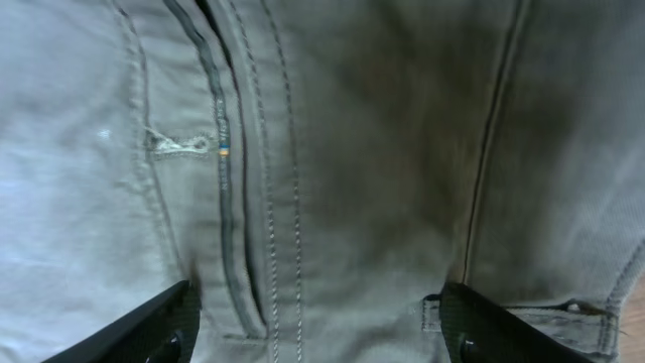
Q: Where along the depth axis is pixel (167, 156), counting from the camera?
A: 3.5 inches
Q: How much is the distance from pixel (167, 156) to pixel (73, 116)?
A: 1.0 inches
Q: Distance between pixel (516, 61) and pixel (107, 196) please
A: 4.6 inches
Q: What's the range from the camera to pixel (402, 240)?
A: 3.7 inches
Q: Compute the depth of pixel (73, 116) in camera coordinates.
A: 3.4 inches
Q: How far is pixel (107, 196) from me, looking through this camera?
A: 3.7 inches
Q: Find the depth of pixel (62, 92).
A: 3.3 inches
